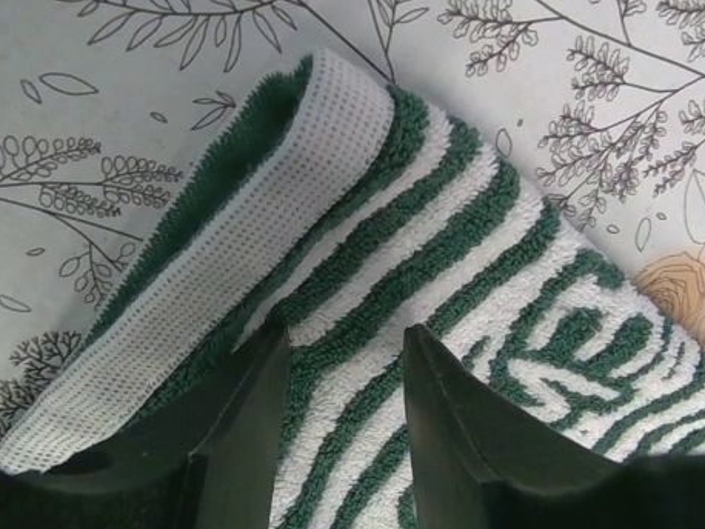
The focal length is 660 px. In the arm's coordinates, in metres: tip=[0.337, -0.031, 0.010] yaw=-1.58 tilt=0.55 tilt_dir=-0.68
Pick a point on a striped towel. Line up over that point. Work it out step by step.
Striped towel: at (354, 220)
Where the gripper would land: (338, 328)
Offset right in the image ≈ 0.004 m
Offset up in the image ≈ 0.028 m
Image right, in the arm's axes = (cos(yaw), sin(yaw)) = (cos(-1.58), sin(-1.58)) = (-0.009, -1.000)
Image up, in the arm's axes = (-sin(yaw), cos(yaw)) = (1.000, -0.009)
Move = offset right × image right + offset up × image up = 0.004 × (-0.009, -1.000) + 0.028 × (1.000, -0.009) = (0.028, -0.004) m
Goal = tip + move = (0.337, -0.031) + (0.028, -0.004) = (0.365, -0.035) m
Distance to move = √(0.028² + (-0.004)²) = 0.028 m
Lined up before moving (within 0.02 m)? 0.028 ≥ 0.02, so no
